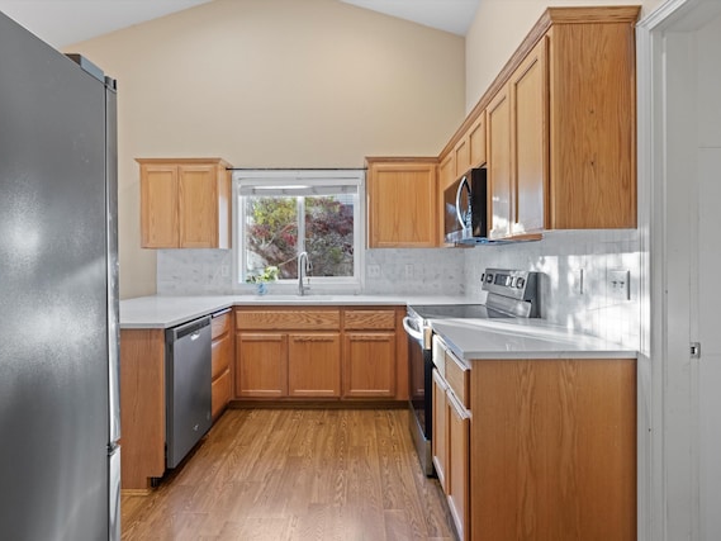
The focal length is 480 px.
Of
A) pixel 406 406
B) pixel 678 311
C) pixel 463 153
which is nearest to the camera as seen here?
pixel 678 311

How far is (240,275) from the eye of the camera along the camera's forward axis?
4445 mm

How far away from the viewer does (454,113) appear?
4.39 meters

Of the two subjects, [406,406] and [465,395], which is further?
[406,406]

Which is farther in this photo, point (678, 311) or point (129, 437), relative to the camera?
point (129, 437)

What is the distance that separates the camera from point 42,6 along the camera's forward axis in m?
3.76

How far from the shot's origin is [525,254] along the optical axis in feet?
9.38

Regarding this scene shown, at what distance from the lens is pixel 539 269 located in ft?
8.75

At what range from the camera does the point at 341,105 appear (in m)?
4.38

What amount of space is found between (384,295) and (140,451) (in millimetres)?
2409

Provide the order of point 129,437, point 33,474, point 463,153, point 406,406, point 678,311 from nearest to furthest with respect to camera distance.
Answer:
point 33,474 < point 678,311 < point 129,437 < point 463,153 < point 406,406

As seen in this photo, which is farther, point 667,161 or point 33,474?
point 667,161

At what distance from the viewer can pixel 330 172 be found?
14.5 feet

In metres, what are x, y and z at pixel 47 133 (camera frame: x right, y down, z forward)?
(-0.50, -0.22, 0.77)

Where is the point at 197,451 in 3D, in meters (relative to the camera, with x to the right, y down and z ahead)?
(-1.02, 1.13, 3.00)

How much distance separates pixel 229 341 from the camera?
3735 mm

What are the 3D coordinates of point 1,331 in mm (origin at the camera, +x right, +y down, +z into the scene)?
(-506, 86, 674)

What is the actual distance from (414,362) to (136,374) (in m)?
1.58

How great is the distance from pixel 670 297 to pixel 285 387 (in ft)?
9.39

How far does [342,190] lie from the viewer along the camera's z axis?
4.49 m

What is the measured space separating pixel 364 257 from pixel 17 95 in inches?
150

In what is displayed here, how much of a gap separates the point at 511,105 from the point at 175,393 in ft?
7.30

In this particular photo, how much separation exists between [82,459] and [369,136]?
153 inches
